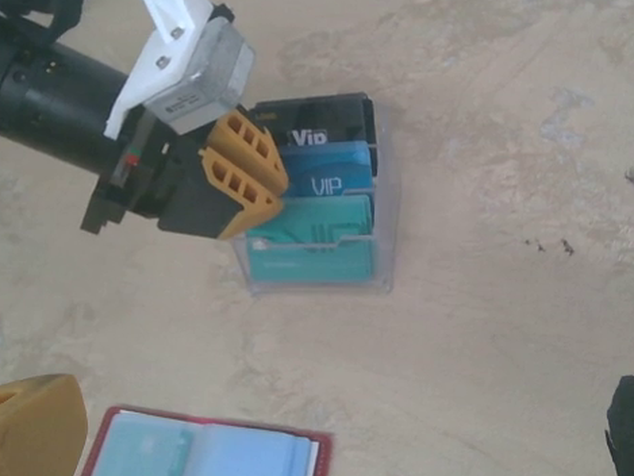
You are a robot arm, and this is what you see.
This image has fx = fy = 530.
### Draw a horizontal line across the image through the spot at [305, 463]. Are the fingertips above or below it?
above

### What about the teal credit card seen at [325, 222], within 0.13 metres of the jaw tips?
no

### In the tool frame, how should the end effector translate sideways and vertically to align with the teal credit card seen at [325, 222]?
left 0.017 metres / down 0.097 metres

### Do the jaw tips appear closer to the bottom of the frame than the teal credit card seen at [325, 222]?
yes

